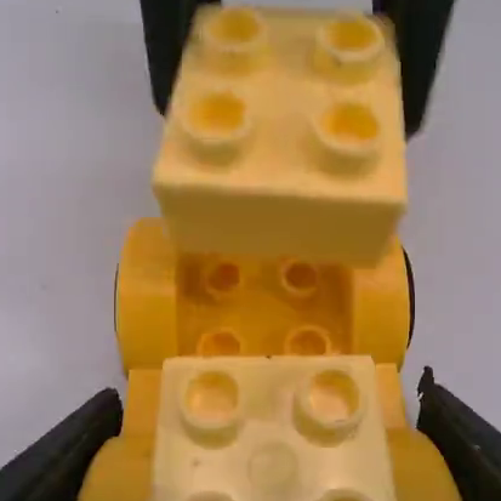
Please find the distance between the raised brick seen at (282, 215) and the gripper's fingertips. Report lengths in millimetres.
49
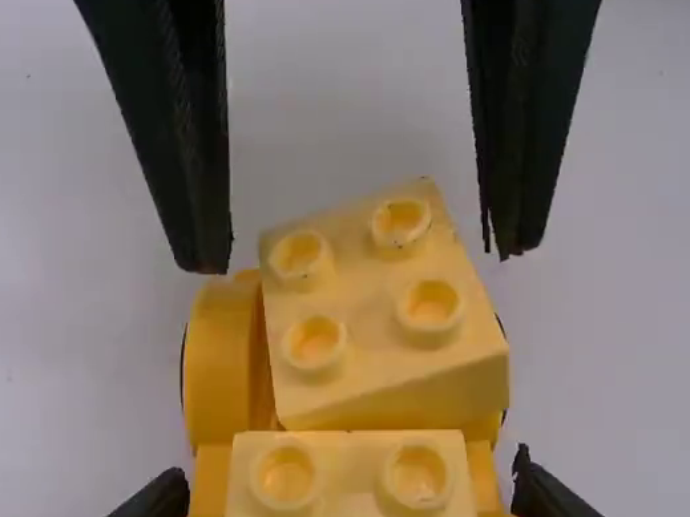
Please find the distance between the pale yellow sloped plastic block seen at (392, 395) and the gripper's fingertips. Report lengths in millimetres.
32
